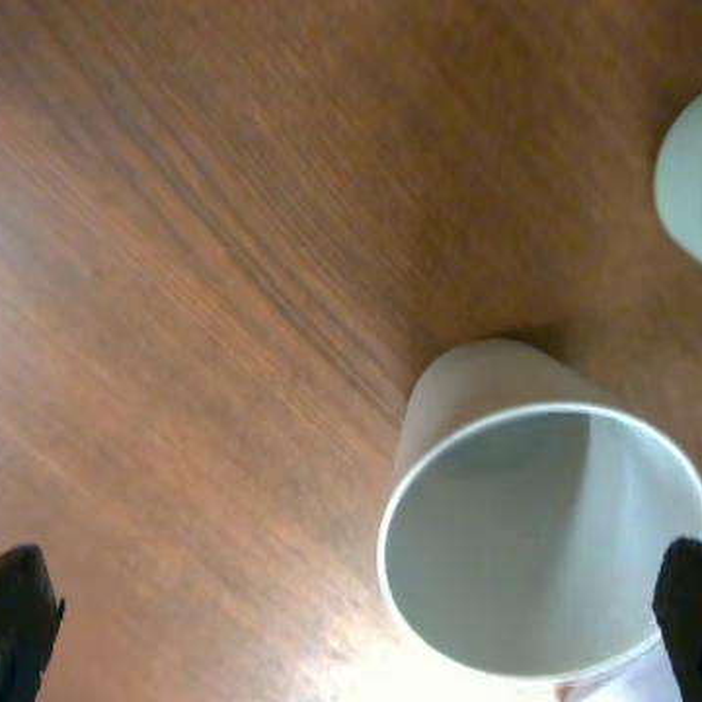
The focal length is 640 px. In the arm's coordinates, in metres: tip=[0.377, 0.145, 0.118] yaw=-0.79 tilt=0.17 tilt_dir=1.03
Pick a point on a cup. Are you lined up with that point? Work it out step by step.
Cup: at (548, 496)
Where the gripper would land: (377, 344)
Offset right in the picture ≈ 0.059 m
Offset up in the picture ≈ -0.047 m
Picture right, in the arm's axes = (cos(yaw), sin(yaw)) = (cos(-0.79), sin(-0.79)) = (0.704, -0.710)
Picture up, in the arm's axes = (-sin(yaw), cos(yaw)) = (0.710, 0.704)
Move = offset right * picture right + offset up * picture up = 0.059 * (0.704, -0.710) + (-0.047) * (0.710, 0.704) = (0.008, -0.075) m
Goal = tip + move = (0.377, 0.145) + (0.008, -0.075) = (0.385, 0.070) m
Length of the move = sqrt(0.008^2 + (-0.075)^2) = 0.075 m
Lined up (within 0.02 m)? 0.075 >= 0.02, so no
